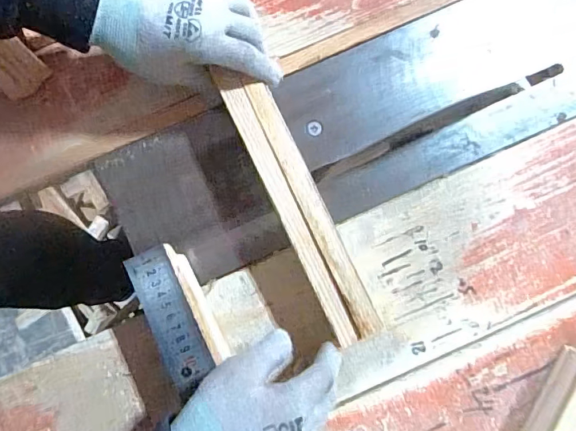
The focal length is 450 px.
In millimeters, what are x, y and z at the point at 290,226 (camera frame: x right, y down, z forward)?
(2, 10, 387)

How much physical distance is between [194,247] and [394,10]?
0.308m

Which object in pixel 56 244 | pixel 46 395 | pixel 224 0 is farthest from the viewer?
pixel 56 244

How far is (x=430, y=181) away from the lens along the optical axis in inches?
17.36

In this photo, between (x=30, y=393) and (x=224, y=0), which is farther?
(x=30, y=393)

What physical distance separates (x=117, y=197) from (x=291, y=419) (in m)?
0.256

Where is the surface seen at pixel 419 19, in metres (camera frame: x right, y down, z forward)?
(0.132, -0.196, 0.452)

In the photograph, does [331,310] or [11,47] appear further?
[11,47]

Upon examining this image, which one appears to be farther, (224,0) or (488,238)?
(488,238)

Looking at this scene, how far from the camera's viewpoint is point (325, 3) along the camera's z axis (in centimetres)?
45.3

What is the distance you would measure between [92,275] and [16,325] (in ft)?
0.280

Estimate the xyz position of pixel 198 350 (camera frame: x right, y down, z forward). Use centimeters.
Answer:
(-7.3, 11.1, 36.9)

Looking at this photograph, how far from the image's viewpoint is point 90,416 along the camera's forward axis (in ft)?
1.340

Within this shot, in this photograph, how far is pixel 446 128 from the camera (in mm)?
445

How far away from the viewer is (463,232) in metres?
0.430

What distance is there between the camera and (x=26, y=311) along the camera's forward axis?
44.8 centimetres

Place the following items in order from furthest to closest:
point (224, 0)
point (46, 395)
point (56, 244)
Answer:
point (56, 244), point (46, 395), point (224, 0)

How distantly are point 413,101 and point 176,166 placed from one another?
24.1 centimetres

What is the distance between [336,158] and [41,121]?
0.936 feet

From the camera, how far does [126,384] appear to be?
41.2 centimetres

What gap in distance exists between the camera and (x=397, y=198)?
43.9 centimetres

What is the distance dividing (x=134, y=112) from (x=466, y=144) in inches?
12.80

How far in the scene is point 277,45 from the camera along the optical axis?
1.467ft
